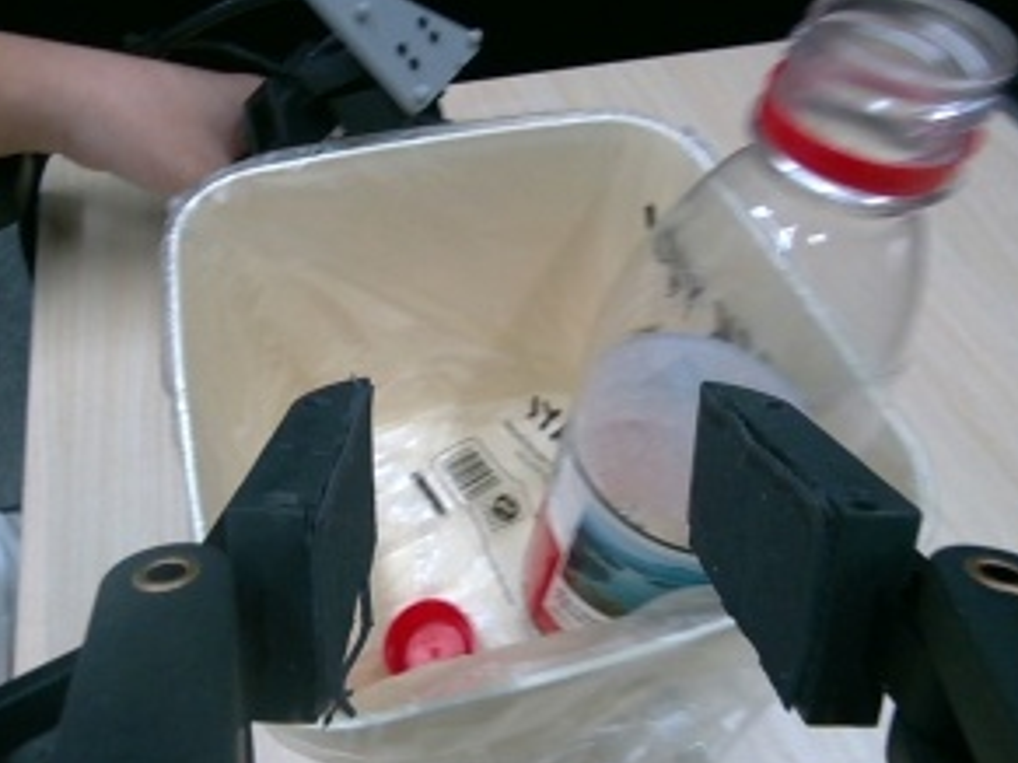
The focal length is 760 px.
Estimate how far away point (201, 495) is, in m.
0.157
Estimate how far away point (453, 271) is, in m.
0.268
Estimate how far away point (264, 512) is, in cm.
6.9
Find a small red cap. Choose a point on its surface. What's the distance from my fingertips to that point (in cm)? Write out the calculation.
Where the fingertips would meet: at (527, 432), depth ≈ 11.2 cm
Small red cap: at (428, 635), depth ≈ 26.4 cm
Ahead = object depth − fingertip depth = 26.4 − 11.2 = 15.2 cm
Right of the fingertips ≈ -2.2 cm
Down from the fingertips ≈ 7.9 cm
Total distance = √(ahead² + right² + down²) = √(15.2² + (-2.2)² + 7.9²) = 17.3 cm
